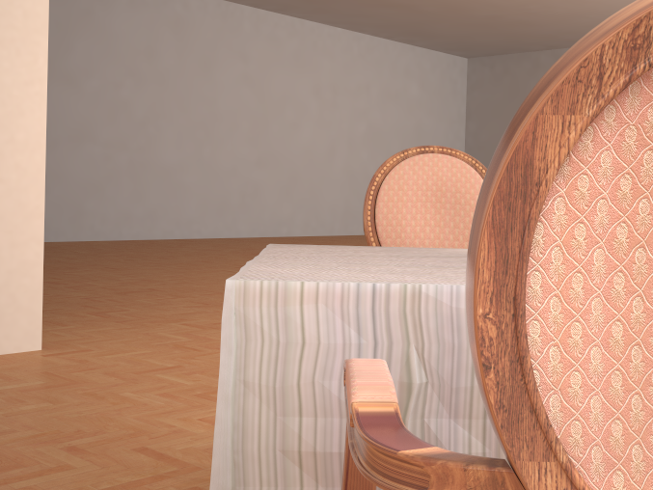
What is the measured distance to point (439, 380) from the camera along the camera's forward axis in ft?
3.47

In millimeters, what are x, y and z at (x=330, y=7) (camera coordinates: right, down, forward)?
(66, -4074, 14534)

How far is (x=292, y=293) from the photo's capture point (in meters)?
1.06

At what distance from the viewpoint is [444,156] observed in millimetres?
2326

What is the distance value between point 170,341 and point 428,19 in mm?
11942

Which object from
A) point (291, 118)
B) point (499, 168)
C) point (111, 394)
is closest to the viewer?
point (499, 168)

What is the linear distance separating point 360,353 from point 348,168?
1576cm

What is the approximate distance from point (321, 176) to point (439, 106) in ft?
13.0

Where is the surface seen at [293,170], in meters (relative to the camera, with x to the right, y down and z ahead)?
(-0.60, -1.37, 15.70)

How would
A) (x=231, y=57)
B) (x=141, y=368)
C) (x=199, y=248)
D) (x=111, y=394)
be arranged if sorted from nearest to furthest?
(x=111, y=394) → (x=141, y=368) → (x=199, y=248) → (x=231, y=57)

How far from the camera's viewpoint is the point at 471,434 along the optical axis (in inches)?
41.9

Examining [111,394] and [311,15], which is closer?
[111,394]

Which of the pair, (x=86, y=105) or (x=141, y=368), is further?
(x=86, y=105)

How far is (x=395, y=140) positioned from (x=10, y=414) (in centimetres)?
1512

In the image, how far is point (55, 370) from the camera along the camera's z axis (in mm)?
3759

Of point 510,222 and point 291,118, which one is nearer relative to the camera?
point 510,222

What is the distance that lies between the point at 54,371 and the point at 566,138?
3.55 meters

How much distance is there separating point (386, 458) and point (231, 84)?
14.3m

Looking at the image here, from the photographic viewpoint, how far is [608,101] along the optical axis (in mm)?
471

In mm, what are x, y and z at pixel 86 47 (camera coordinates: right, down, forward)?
(-3508, -2892, 12662)

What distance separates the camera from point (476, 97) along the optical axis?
19132mm

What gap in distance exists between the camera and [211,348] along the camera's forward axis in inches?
171

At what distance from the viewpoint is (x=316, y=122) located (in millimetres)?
16036
